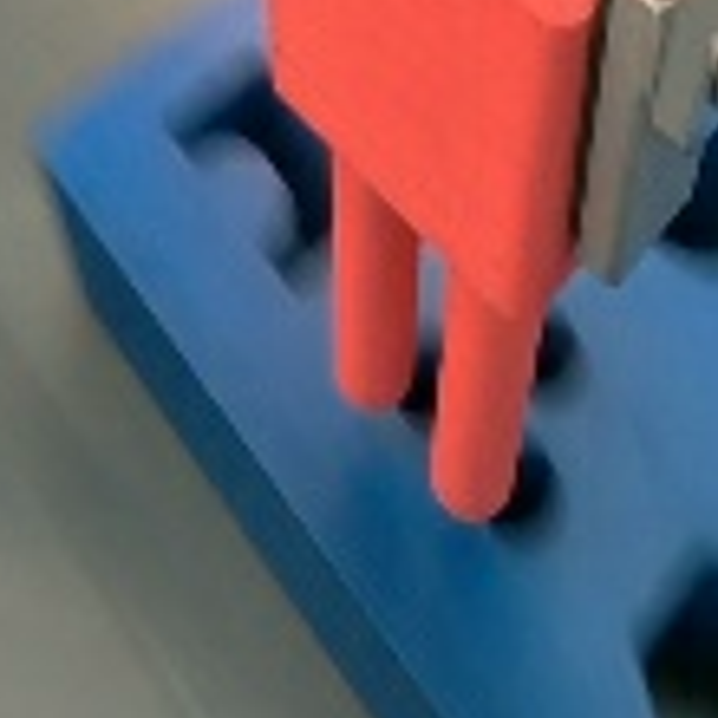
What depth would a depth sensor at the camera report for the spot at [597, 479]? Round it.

22 centimetres.

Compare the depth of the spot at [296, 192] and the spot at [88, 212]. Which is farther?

The spot at [296, 192].

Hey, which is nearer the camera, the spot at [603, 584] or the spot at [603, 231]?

The spot at [603, 231].

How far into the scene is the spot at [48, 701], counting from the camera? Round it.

25 centimetres.

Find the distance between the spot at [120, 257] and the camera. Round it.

24 centimetres.

